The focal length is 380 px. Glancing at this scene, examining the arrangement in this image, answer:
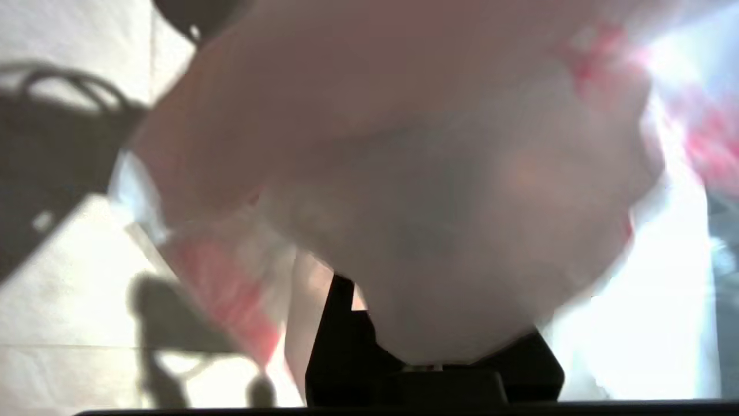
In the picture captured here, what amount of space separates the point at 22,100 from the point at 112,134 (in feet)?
0.198

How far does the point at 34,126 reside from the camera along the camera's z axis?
0.287 m

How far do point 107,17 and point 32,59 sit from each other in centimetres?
6.2

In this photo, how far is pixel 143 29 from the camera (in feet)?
0.927

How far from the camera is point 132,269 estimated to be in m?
0.343

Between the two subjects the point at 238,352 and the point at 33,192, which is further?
the point at 238,352

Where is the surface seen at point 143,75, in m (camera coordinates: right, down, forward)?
(-0.177, -0.108, 0.292)

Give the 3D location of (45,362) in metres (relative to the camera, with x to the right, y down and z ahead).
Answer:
(-0.310, 0.144, 0.357)

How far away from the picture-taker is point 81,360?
36.4cm

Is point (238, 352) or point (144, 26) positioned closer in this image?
point (144, 26)

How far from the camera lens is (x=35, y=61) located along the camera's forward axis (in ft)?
0.900

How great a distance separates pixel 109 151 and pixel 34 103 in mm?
57

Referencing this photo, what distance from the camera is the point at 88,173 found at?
30.7cm

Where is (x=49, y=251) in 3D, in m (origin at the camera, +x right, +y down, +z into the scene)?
(-0.276, 0.033, 0.322)

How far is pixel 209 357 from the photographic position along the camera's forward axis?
1.297 feet

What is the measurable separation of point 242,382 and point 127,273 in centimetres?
17.2

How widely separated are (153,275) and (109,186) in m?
0.089

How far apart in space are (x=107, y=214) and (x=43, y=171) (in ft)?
0.181

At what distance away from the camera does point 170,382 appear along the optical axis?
39.6 centimetres

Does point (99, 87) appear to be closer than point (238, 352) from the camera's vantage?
Yes

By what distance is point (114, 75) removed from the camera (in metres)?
0.288
